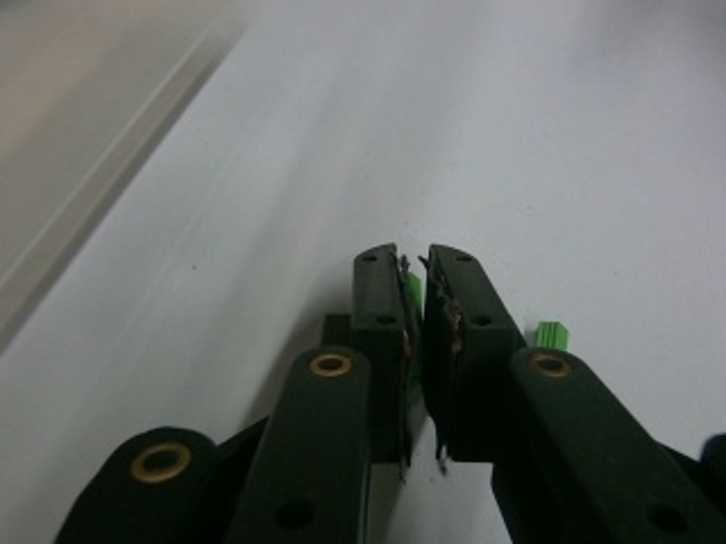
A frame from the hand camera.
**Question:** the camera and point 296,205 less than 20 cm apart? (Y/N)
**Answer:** Y

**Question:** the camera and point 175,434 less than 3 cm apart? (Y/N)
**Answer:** N

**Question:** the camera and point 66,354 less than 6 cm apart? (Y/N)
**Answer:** N

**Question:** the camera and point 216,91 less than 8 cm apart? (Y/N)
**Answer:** N

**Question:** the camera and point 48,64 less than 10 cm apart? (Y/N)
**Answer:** N

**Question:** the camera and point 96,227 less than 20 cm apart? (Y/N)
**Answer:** Y

